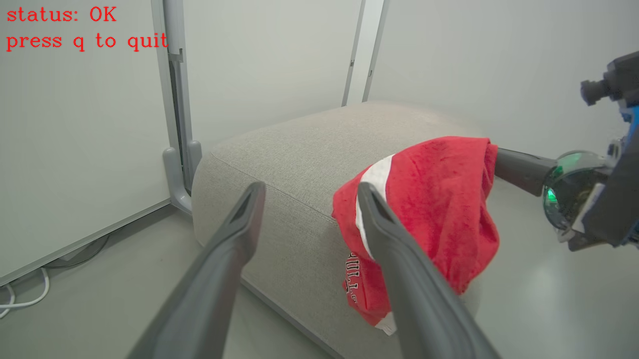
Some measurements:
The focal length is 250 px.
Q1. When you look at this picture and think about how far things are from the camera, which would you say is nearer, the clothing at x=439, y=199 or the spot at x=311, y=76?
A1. clothing at x=439, y=199

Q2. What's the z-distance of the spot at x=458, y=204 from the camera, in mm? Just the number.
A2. 175

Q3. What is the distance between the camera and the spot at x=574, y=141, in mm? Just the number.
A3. 1000

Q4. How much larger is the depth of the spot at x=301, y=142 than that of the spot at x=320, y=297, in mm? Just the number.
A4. 143

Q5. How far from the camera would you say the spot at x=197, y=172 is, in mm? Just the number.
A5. 502

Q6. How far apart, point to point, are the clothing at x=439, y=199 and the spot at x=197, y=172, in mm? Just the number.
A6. 469

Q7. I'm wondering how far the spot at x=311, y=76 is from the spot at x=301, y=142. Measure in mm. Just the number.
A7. 743

